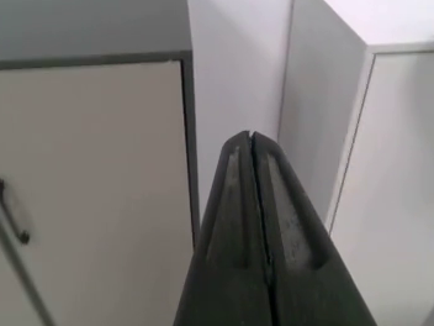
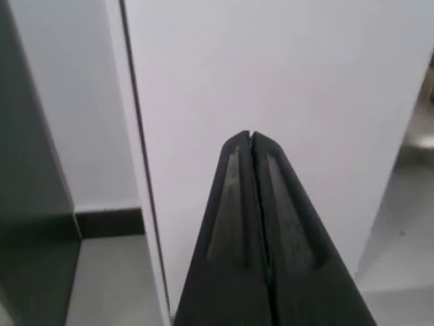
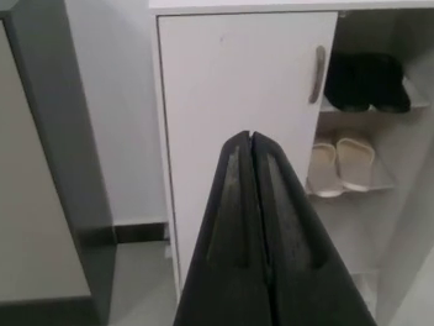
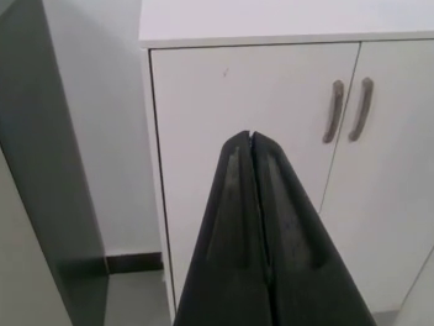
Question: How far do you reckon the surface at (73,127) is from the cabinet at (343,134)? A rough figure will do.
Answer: 454 millimeters

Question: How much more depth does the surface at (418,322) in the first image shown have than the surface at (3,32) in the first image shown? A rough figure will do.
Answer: 292 millimeters

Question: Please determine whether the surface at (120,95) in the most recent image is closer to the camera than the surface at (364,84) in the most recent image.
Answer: No

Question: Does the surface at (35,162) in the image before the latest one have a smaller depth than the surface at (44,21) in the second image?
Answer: No

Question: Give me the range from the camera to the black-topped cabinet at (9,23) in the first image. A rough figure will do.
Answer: 401 millimeters

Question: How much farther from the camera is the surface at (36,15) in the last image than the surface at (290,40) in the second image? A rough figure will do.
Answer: 271 millimeters

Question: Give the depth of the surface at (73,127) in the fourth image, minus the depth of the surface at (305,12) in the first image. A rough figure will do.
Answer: 187 millimeters

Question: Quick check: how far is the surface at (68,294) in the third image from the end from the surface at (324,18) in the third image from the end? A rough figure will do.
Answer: 532 millimeters

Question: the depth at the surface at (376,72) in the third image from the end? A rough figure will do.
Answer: 291 millimeters

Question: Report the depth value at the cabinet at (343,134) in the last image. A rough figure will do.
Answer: 485 millimeters

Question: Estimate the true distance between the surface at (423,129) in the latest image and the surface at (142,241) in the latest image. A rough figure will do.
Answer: 623 millimeters

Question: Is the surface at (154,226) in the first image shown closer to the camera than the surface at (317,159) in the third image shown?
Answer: Yes

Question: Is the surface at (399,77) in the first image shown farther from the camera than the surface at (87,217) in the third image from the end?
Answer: No

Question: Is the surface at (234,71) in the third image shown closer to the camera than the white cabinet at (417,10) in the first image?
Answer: No

